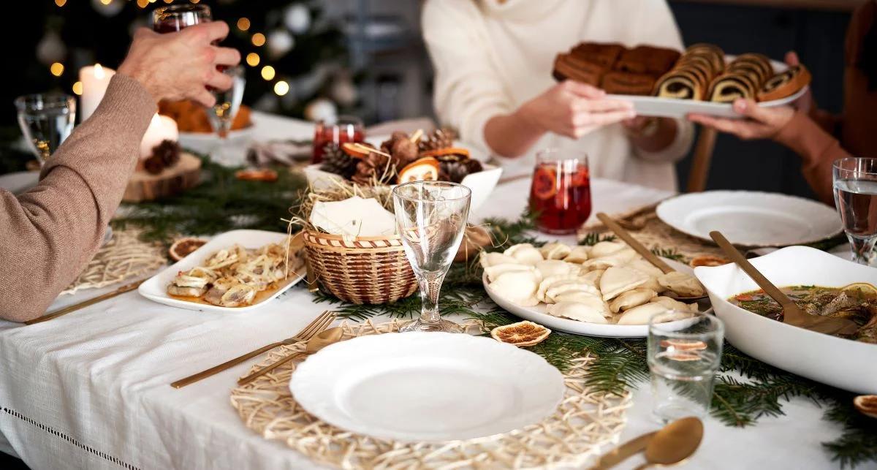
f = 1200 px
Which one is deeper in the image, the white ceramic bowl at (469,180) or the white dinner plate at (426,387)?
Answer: The white ceramic bowl.
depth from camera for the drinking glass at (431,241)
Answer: 1.24 meters.
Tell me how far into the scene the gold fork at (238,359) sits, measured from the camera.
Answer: 1.24 meters.
